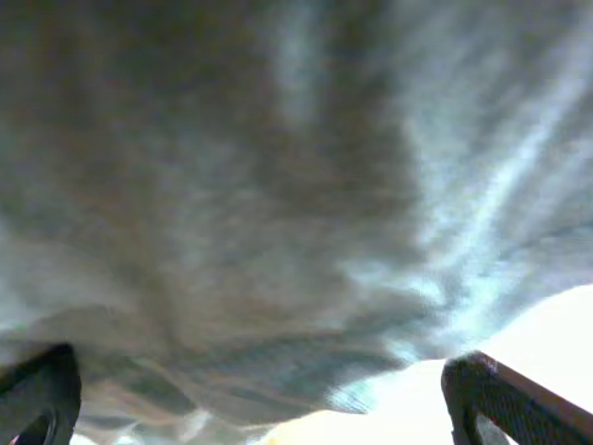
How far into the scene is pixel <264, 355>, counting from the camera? About 0.089 m.
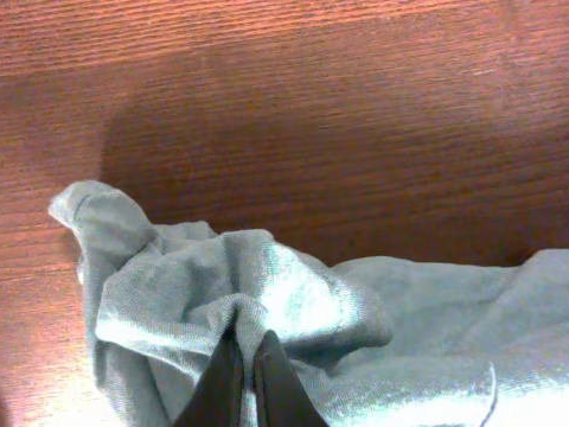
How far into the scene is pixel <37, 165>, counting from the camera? About 0.191 m.
